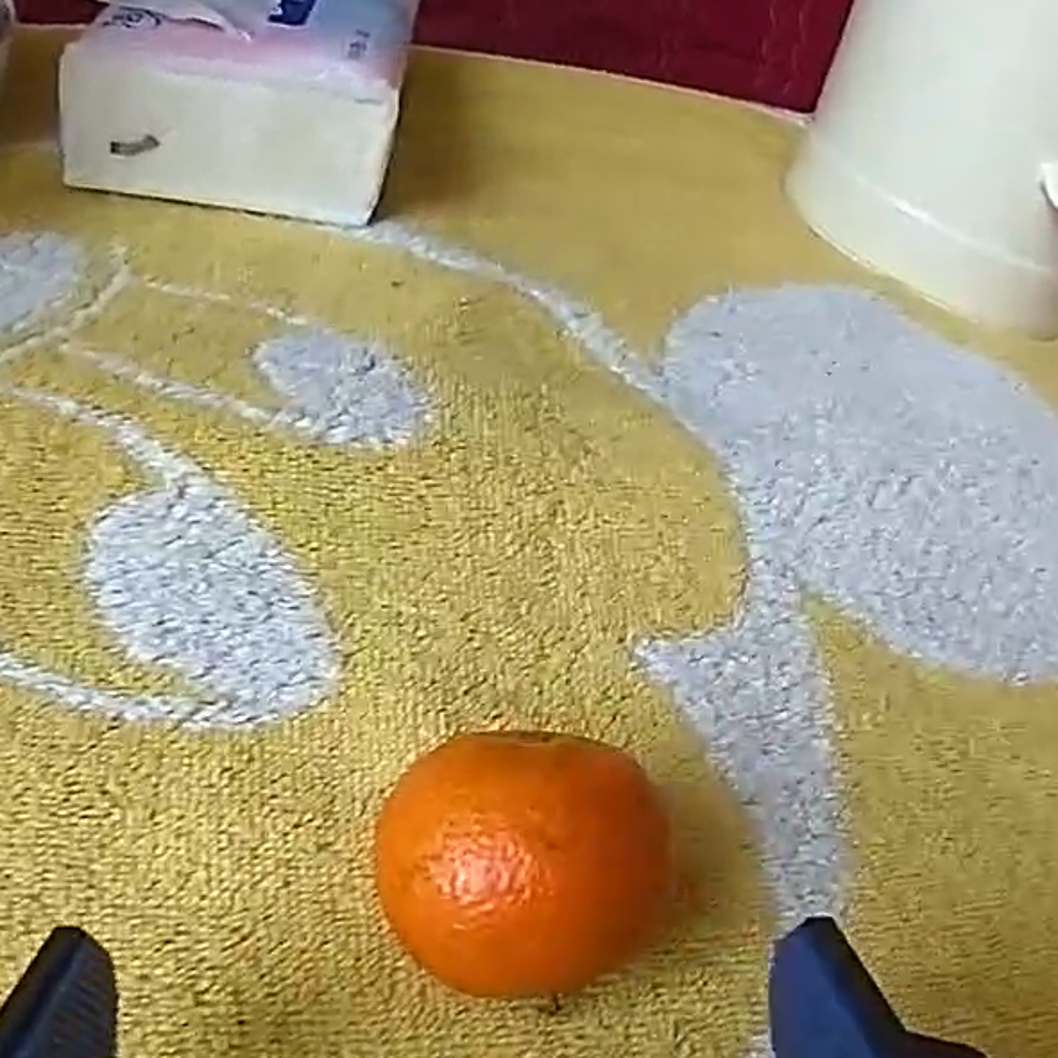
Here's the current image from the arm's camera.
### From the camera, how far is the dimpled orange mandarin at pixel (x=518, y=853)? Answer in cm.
13.2 cm

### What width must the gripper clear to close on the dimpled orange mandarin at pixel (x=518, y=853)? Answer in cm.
3.8 cm

